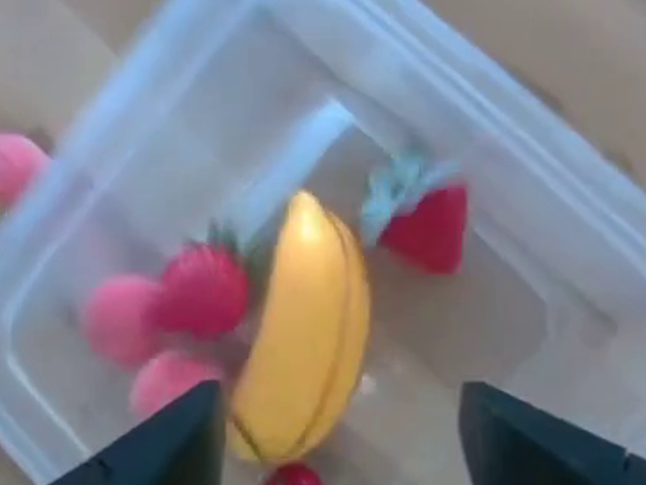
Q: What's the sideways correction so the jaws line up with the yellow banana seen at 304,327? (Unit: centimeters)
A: left by 1.1 cm
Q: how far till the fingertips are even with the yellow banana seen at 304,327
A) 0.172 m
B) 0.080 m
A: B)
